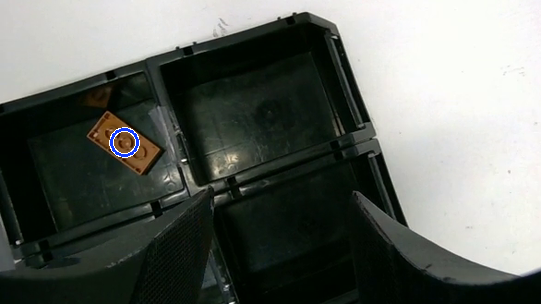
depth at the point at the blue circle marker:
35.0cm
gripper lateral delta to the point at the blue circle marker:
16.2cm to the left
